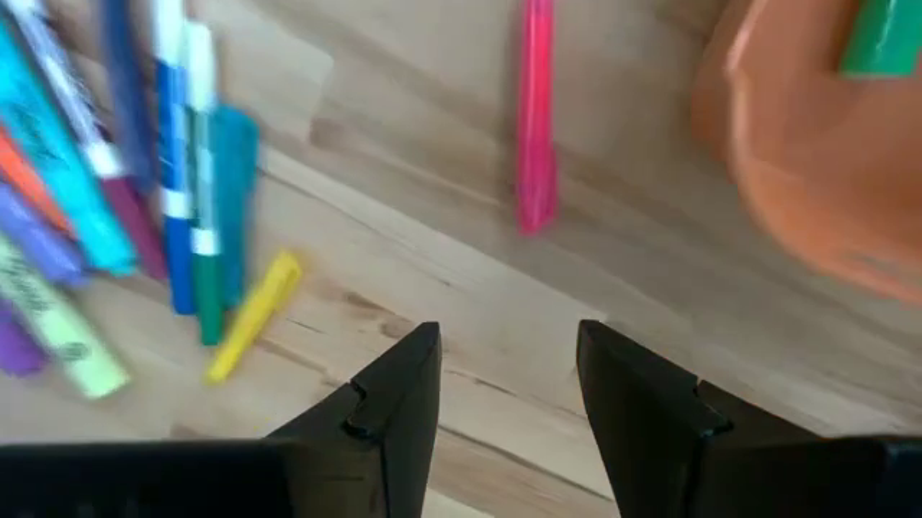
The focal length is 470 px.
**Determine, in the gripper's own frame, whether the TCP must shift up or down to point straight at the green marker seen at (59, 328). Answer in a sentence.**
In gripper coordinates, pointing straight at the green marker seen at (59, 328) requires the gripper to move down.

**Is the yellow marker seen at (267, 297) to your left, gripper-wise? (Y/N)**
Y

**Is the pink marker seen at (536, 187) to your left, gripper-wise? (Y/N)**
N

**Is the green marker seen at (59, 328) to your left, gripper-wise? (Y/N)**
Y

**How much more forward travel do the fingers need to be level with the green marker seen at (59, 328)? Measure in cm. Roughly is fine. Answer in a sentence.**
Measured along the approach axis, the fingertips are short of the green marker seen at (59, 328) by 9 cm.

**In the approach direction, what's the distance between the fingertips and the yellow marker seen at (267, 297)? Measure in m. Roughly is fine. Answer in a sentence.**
Counting only the direction the gripper points, the yellow marker seen at (267, 297) is ahead of the jaw tips by 0.09 m.

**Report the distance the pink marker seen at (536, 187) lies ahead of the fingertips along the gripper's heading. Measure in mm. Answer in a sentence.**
Along the gripper's pointing direction, the pink marker seen at (536, 187) lies ahead of the fingertips by 79 mm.

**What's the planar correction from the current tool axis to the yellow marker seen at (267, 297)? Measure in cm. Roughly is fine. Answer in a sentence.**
In the tool frame, pointing the fingers straight at the yellow marker seen at (267, 297) calls for a shift of 10 cm to the left and 3 cm down.

